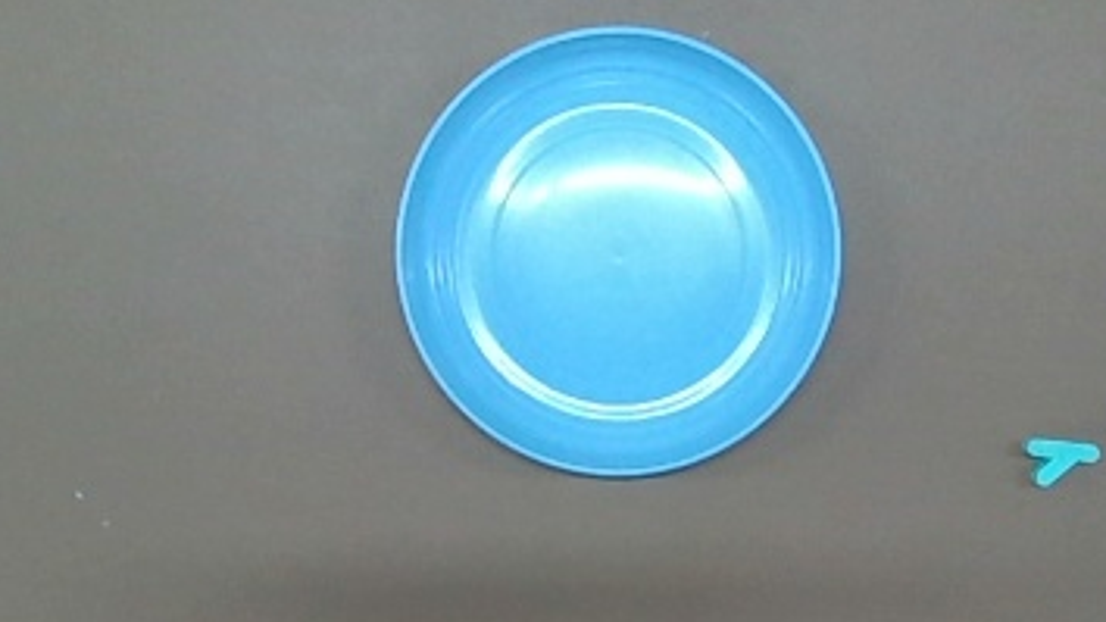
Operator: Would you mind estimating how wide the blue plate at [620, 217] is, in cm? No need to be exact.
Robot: About 20 cm.
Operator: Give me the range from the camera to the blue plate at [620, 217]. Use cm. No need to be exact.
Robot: 55 cm or so.
